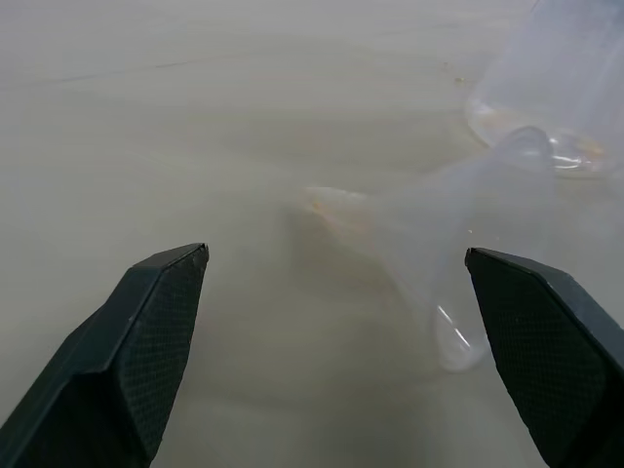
camera range to the point at (476, 292):
9 cm
measured depth of the point at (581, 418):
6 cm
distance between the point at (171, 296) and the point at (547, 370):
7 cm
camera depth of the point at (518, 349):
8 cm
the point at (518, 349) ↔ the point at (326, 241) distance:
6 cm
distance camera to the point at (462, 253):
10 cm
the point at (171, 296) distance from viewpoint:
7 cm
the point at (581, 418)–the point at (476, 292) distance:
3 cm
